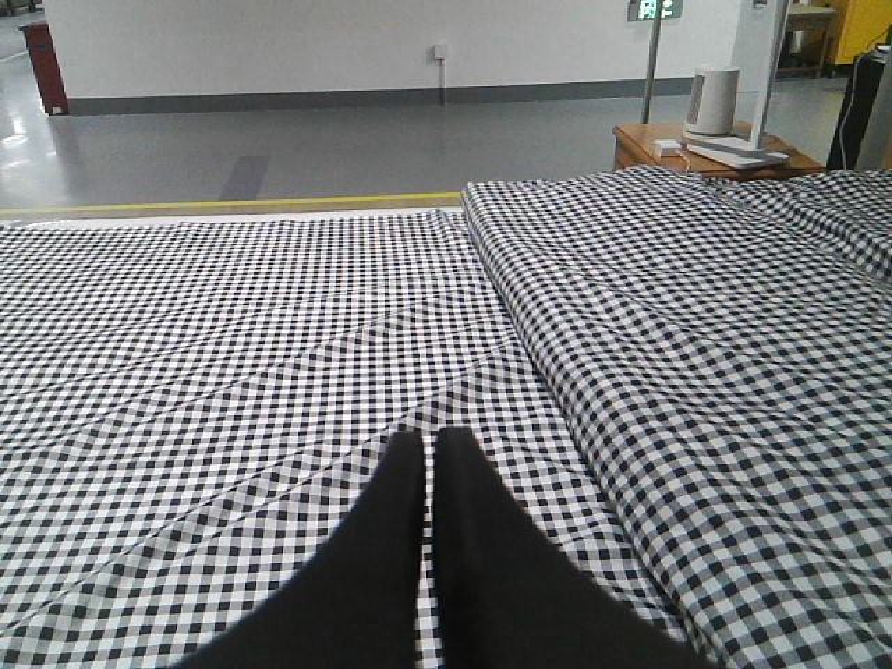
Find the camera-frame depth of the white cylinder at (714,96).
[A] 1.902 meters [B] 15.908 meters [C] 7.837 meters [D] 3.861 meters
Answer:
A
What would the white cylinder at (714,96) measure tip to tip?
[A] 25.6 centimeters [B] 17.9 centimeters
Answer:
B
